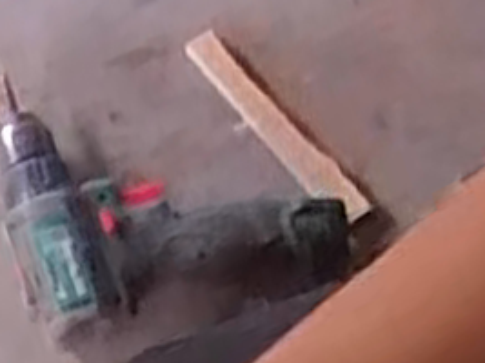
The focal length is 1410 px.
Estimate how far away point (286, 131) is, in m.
0.910
